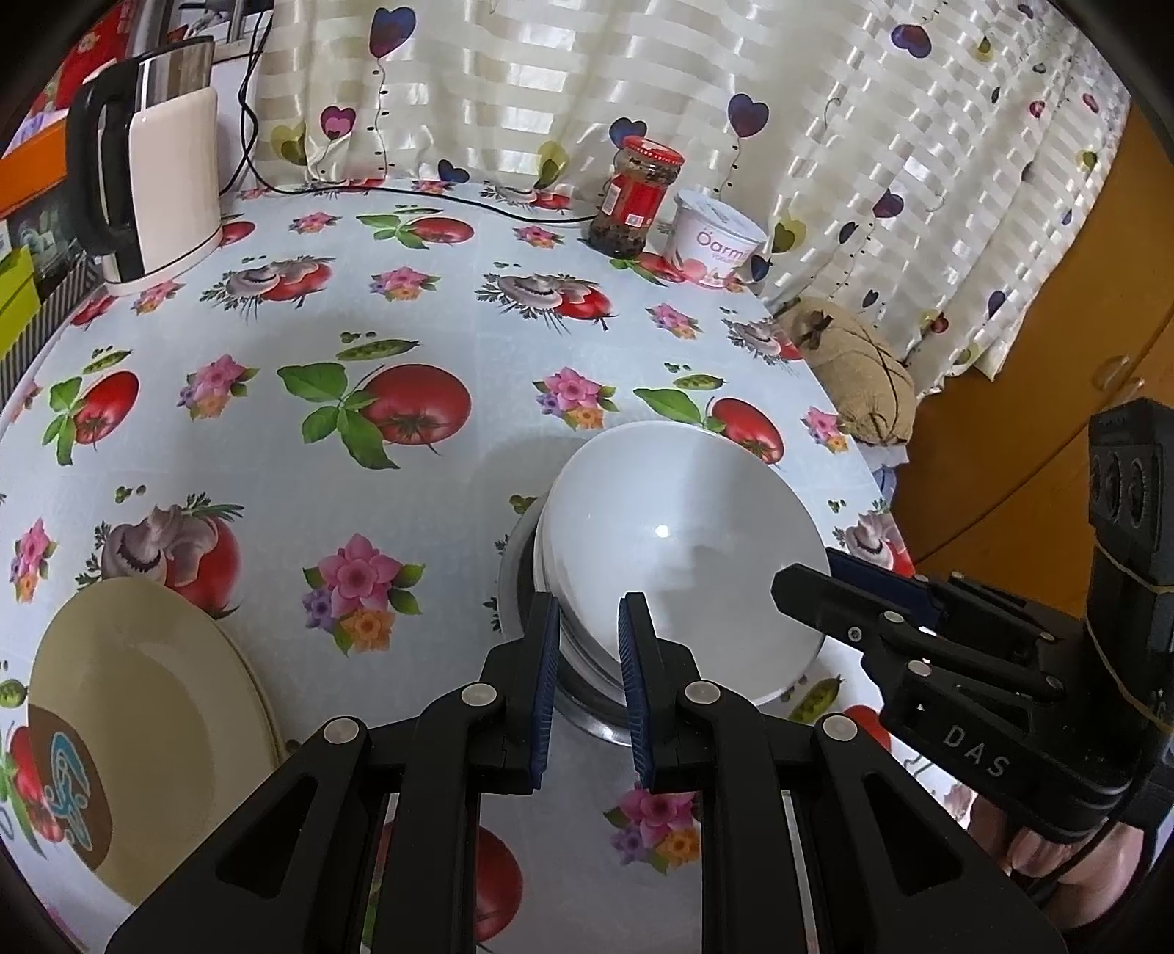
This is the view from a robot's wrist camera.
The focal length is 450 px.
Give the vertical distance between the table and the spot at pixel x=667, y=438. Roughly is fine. 9 cm
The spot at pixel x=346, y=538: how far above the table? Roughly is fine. 0 cm
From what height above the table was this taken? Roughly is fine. 20 cm
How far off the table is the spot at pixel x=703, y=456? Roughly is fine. 8 cm
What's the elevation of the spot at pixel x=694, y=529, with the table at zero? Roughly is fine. 6 cm
